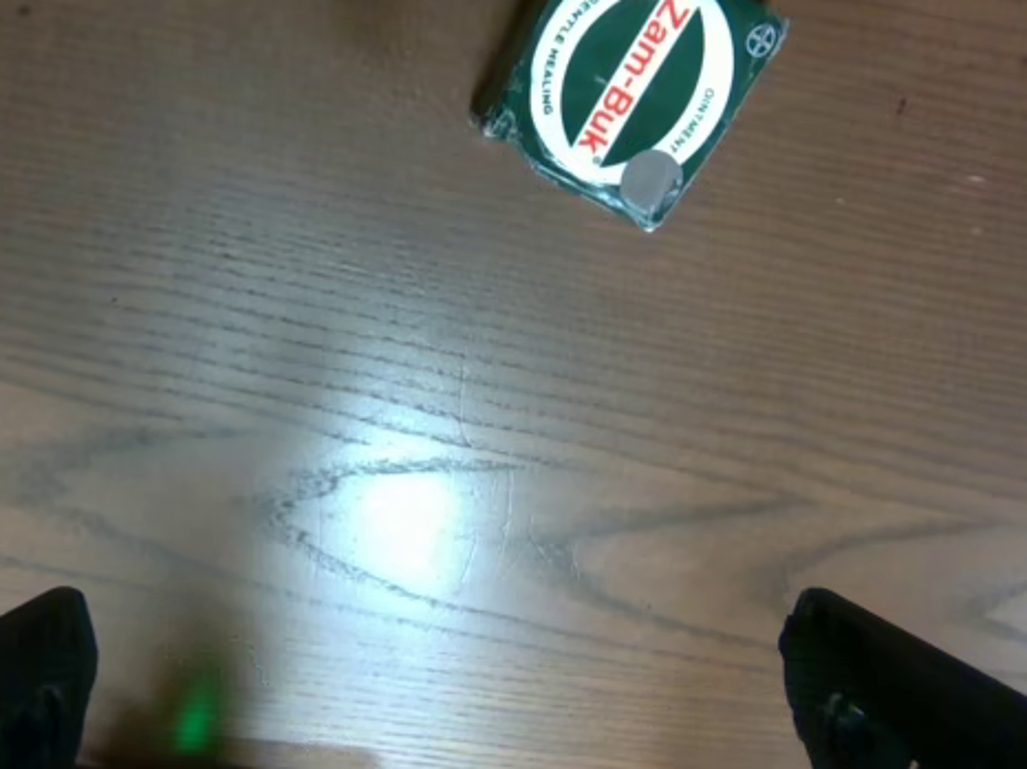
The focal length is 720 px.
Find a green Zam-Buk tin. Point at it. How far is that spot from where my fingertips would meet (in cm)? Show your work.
Where the fingertips would meet: at (426, 631), depth ≈ 9.5 cm
Green Zam-Buk tin: at (644, 53), depth ≈ 18.7 cm
Forward = object depth − fingertip depth = 18.7 − 9.5 = 9.2 cm
Right of the fingertips ≈ 5.6 cm
Down from the fingertips ≈ -11.9 cm
Straight-line distance = √(forward² + right² + down²) = √(9.2² + 5.6² + (-11.9)²) = 16.1 cm
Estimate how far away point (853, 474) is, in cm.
27.8
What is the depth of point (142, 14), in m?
0.203
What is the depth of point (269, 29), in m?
0.205
